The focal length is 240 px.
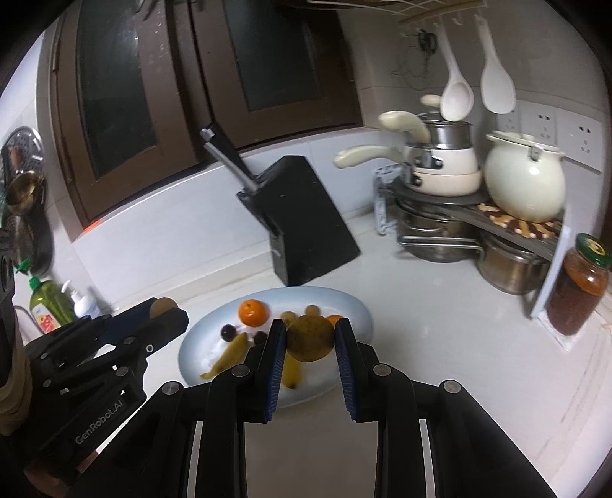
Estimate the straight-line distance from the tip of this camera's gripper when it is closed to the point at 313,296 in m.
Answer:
0.267

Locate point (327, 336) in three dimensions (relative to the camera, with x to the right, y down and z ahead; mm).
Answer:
(9, 37, 117)

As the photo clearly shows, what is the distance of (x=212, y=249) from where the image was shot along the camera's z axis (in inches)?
18.71

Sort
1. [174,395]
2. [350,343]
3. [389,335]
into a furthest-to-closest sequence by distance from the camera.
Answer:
[389,335]
[350,343]
[174,395]

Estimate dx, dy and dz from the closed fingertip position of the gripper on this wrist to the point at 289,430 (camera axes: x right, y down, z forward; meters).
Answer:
(-0.025, 0.160, 0.097)

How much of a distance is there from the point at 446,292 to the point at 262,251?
379 millimetres

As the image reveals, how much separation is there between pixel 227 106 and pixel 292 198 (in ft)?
0.907

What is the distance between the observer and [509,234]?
24.4cm

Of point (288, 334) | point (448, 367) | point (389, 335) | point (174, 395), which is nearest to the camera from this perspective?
point (174, 395)

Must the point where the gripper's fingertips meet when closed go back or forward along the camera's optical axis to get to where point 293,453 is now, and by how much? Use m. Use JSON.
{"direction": "forward", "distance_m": 0.071}

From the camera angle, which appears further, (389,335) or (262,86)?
(262,86)

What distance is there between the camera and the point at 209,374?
0.972 feet

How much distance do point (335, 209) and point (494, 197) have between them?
0.942 ft

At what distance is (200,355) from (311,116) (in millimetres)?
544

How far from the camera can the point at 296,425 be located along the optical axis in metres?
0.232

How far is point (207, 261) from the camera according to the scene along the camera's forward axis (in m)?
0.482

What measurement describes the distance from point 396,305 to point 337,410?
0.195 m

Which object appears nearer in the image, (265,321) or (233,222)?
(265,321)

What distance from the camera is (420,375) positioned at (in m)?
0.251

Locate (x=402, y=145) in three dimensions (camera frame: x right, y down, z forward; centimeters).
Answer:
(23.1, -29.2, 50.3)

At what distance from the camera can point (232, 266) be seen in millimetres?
496

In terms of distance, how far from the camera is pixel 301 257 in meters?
0.425

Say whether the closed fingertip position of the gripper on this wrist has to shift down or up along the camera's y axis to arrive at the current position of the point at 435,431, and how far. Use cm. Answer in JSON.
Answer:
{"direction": "down", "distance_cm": 1.9}

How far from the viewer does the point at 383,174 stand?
46.2 centimetres

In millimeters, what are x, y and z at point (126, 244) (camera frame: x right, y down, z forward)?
(-391, -41, 390)

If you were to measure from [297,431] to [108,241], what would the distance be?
0.505 metres
